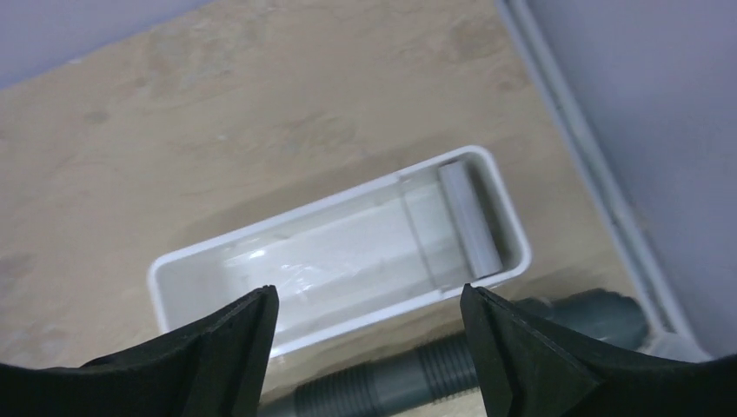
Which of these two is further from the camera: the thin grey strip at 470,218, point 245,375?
the thin grey strip at 470,218
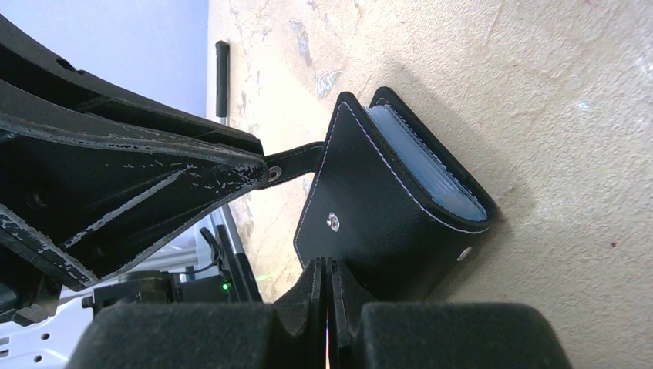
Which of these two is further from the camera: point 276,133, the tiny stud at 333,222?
point 276,133
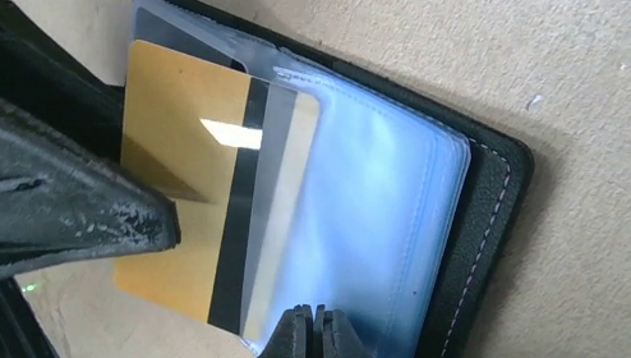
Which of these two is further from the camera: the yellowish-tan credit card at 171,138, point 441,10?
the yellowish-tan credit card at 171,138
